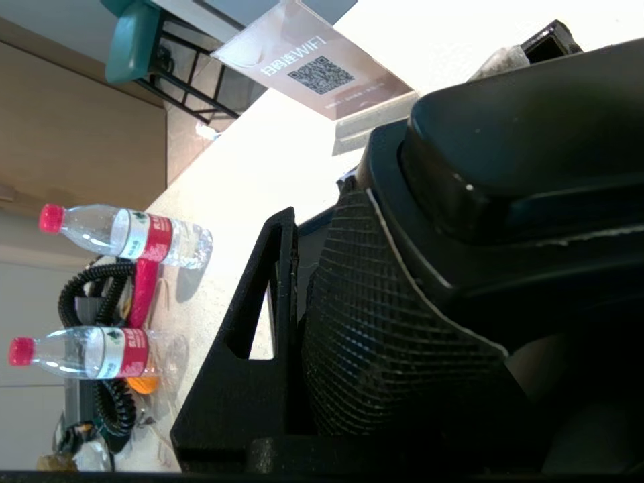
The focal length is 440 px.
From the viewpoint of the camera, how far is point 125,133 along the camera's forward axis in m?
2.538

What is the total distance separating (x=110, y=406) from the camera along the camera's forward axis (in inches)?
25.54

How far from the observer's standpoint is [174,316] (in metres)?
0.647

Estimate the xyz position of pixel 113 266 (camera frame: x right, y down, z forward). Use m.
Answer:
(-0.371, 0.045, 0.751)

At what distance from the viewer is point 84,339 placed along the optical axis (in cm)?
50.9

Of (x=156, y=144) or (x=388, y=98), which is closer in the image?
(x=388, y=98)

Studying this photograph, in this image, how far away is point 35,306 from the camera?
1.736m

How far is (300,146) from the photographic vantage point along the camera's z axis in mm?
514

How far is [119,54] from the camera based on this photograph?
1.935 m

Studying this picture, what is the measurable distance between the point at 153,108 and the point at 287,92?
2685 mm

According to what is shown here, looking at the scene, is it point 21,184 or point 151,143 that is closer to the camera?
point 21,184

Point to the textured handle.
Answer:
[394, 335]

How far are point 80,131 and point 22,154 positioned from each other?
359 millimetres

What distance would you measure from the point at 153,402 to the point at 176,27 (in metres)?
2.219

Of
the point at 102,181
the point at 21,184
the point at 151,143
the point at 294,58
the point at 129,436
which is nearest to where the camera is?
the point at 294,58

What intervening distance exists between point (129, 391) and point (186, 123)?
7.382 feet

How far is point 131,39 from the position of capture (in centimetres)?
185.5

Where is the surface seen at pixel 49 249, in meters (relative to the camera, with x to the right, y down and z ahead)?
(-1.317, 0.037, 2.014)
